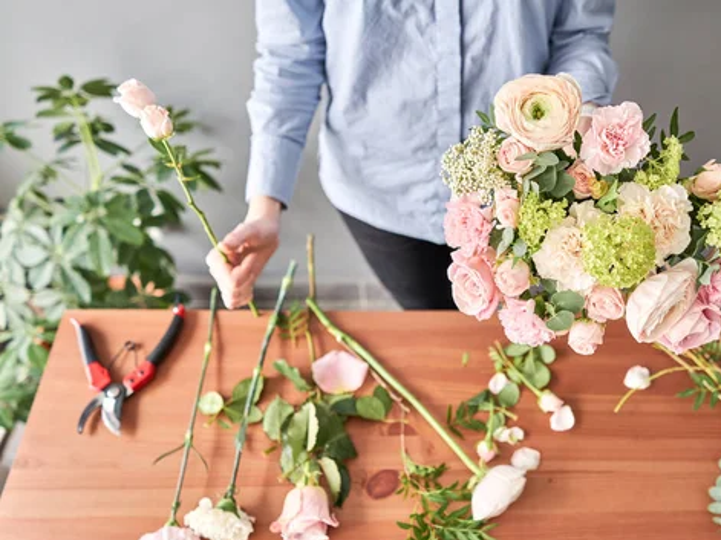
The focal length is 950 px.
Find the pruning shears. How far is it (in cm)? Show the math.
Position in the image: (129, 383)
Edge pixels: (77, 432), (184, 306)
Size in pixels = sqrt((184 - 77)^2 + (432 - 306)^2) = 165 px
True size: about 18.7 cm
Depth = focal length * true size / size in pixels = 950 * 18.7 / 165 = 107.7 cm
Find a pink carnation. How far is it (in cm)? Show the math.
Position in the image: (616, 139)
Edge pixels: (594, 170), (637, 106)
Size in pixels = sqrt((637 - 594)^2 + (170 - 106)^2) = 77 px
True size: about 6.4 cm
Depth = focal length * true size / size in pixels = 950 * 6.4 / 77 = 79.0 cm
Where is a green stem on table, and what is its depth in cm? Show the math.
Position in the image: (254, 380)
Edge pixels: (224, 499), (291, 260)
Size in pixels = sqrt((291 - 224)^2 + (499 - 260)^2) = 248 px
True size: about 29.2 cm
Depth = focal length * true size / size in pixels = 950 * 29.2 / 248 = 111.9 cm
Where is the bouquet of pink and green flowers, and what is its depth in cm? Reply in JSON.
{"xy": [596, 222], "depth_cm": 79.0}
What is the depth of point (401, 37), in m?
1.061
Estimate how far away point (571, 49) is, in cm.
109.2
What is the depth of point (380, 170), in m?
1.197
